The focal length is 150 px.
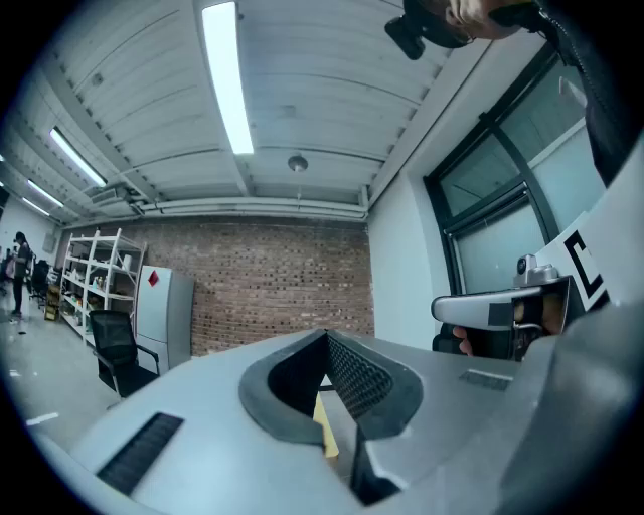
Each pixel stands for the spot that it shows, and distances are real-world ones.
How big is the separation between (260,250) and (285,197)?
3.046 ft

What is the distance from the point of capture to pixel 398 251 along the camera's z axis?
63.41 inches

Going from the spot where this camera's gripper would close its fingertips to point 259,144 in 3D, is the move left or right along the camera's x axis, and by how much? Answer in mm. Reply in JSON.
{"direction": "left", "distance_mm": 728}

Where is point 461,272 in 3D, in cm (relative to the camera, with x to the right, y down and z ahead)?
(123.8, 15.8, 109.1)

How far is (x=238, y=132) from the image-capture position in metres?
0.92

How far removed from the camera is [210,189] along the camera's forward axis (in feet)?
6.44

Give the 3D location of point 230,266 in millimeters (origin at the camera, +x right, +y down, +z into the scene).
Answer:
(-1308, 160, 1934)

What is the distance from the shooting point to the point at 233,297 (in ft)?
6.00

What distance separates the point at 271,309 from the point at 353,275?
1253 millimetres

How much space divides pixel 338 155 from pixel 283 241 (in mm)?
1371

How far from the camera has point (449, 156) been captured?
110.0 centimetres

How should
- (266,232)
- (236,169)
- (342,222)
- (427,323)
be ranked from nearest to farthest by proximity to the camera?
1. (427,323)
2. (236,169)
3. (266,232)
4. (342,222)

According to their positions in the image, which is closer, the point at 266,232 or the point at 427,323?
the point at 427,323

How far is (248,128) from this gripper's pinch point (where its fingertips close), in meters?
1.43

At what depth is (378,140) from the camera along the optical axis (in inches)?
53.92

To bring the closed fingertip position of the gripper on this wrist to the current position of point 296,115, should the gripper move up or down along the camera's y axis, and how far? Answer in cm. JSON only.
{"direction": "up", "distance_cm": 136.4}

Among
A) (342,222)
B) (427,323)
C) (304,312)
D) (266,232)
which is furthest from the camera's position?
(342,222)

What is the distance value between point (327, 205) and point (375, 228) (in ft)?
2.63

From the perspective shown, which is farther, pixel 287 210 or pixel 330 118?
pixel 287 210

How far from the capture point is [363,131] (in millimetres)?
1282

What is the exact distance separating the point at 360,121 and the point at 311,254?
1.74 m

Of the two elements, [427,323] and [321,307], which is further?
[321,307]

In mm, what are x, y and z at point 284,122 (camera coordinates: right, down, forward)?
(-388, -1294, 1174)

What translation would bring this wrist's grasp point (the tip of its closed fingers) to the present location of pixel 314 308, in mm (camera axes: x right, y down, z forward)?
(-138, 671, 1867)

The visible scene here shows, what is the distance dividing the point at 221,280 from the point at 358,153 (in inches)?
94.68

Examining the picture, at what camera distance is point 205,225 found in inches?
79.27

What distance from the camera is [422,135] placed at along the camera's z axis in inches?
40.57
